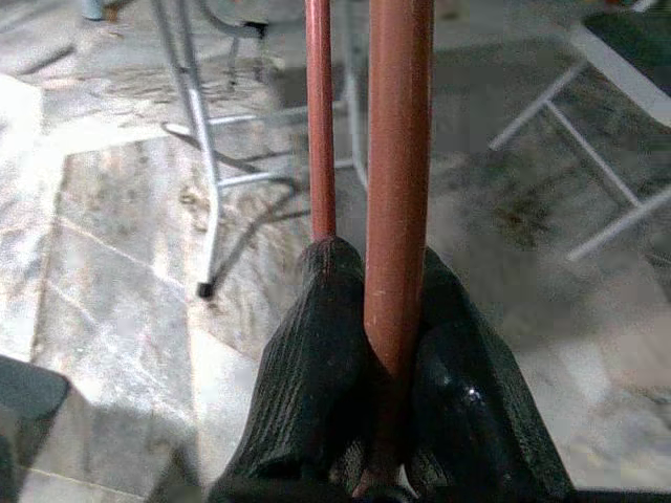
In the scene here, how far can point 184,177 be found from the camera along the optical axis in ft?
3.585

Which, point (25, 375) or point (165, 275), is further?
point (165, 275)

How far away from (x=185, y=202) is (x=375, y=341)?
1.060 m

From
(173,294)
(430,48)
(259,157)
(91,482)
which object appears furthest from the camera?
(259,157)

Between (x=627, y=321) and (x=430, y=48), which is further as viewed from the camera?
(x=627, y=321)

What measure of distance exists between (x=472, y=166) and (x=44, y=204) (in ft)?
3.599

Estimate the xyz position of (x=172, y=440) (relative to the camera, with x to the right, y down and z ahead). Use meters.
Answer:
(-0.289, 0.344, 0.754)

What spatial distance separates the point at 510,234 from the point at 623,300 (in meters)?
0.287

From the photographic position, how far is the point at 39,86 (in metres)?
1.282

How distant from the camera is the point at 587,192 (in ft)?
3.771

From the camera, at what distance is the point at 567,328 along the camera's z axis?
921 mm

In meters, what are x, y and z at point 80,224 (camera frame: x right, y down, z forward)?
(-0.598, -0.053, 0.995)

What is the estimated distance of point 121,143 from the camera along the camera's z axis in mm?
1157

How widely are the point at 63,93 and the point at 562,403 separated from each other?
1538mm

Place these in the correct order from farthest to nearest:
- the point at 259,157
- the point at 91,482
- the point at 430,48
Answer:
the point at 259,157 > the point at 91,482 > the point at 430,48

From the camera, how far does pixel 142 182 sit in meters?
1.077

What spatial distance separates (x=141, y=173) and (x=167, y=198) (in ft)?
0.392

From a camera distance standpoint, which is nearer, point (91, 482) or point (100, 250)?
point (91, 482)

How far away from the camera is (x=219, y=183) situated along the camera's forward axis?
89.7cm

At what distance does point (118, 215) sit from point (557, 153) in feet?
3.923

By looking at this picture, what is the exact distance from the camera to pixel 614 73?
2.757 ft

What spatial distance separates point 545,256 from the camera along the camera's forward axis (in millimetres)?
1018

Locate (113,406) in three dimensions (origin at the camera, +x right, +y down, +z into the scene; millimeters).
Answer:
(-406, 292, 779)
